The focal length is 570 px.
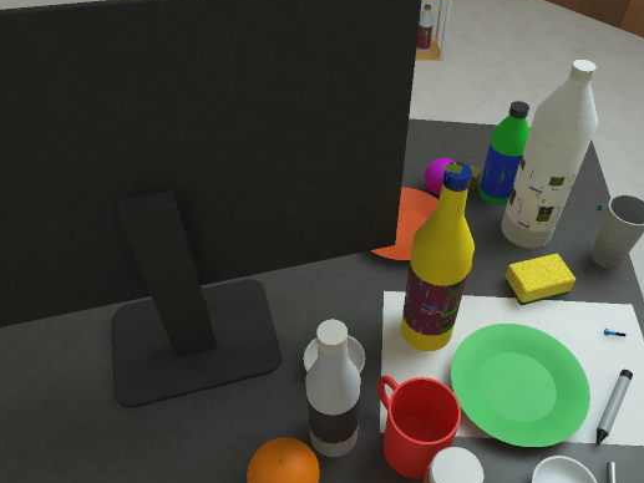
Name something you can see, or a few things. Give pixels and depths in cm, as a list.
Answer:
- mug (419,420): 72.1 cm
- bottle (551,158): 79.8 cm
- sponge (539,279): 83.5 cm

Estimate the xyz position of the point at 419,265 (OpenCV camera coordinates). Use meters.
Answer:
(0.120, 0.030, 0.685)

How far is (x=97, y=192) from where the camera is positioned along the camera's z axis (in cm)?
60.2

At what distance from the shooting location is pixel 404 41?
0.562 metres

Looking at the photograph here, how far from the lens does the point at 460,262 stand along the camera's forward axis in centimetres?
66.2

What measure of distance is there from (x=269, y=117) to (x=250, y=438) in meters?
0.399

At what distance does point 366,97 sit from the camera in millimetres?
598

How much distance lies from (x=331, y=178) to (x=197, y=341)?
11.67 inches

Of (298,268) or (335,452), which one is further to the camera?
(298,268)

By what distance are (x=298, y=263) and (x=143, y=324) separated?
252mm

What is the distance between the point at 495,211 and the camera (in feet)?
3.258

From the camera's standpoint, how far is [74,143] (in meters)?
0.558

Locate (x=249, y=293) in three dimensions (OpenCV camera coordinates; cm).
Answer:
(-10.7, 7.8, 86.7)

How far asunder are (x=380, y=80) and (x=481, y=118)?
1836mm

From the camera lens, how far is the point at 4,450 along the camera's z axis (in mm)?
723

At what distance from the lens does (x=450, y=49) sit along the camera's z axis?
2.678m
